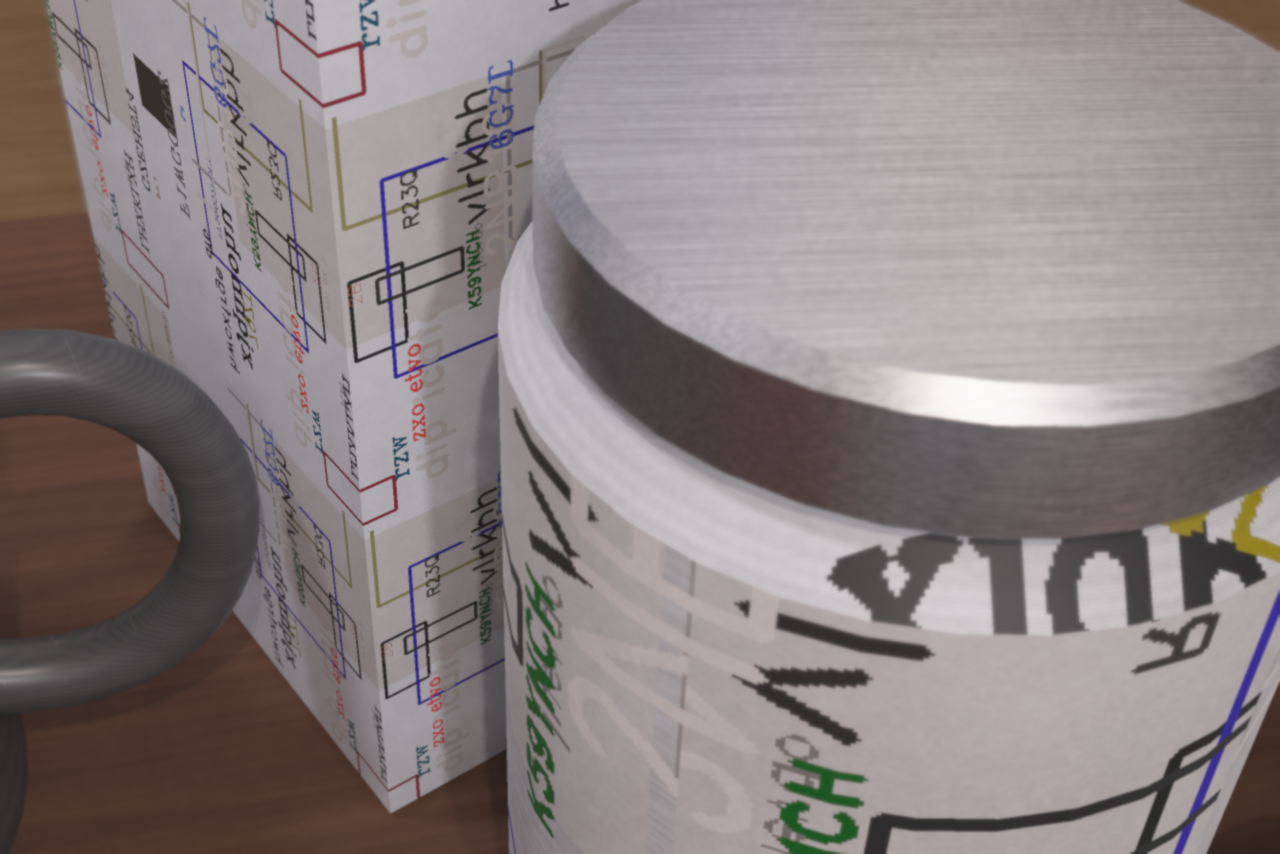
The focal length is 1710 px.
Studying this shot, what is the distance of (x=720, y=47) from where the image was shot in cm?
15.4

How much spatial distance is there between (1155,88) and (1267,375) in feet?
0.128

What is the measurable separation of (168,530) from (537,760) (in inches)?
4.90

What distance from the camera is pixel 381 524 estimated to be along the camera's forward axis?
202 mm

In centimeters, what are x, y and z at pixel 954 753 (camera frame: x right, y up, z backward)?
(2.5, -2.6, -13.8)

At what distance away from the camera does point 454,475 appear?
0.673 feet

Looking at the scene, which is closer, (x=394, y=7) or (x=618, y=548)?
(x=618, y=548)

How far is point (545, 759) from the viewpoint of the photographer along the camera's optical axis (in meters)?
0.170

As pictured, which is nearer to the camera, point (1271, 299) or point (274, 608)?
point (1271, 299)

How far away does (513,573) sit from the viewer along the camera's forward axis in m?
0.164

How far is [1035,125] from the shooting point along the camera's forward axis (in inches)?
5.75

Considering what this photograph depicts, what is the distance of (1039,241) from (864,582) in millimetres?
30

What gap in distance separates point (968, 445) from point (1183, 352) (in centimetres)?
1.7

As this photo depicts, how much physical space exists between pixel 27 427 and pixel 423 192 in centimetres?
14.6

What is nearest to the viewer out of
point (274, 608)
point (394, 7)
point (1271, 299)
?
point (1271, 299)

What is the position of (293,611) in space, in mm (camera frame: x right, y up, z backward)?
(-48, -25, -237)

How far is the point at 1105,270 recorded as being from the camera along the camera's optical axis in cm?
13.0

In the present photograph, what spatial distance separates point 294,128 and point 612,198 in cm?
5.0

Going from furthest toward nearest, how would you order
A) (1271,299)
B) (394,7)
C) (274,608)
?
1. (274,608)
2. (394,7)
3. (1271,299)

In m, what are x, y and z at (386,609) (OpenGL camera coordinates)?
(-0.031, -0.022, -0.211)

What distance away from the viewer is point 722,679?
5.50 inches

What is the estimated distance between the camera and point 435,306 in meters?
0.188
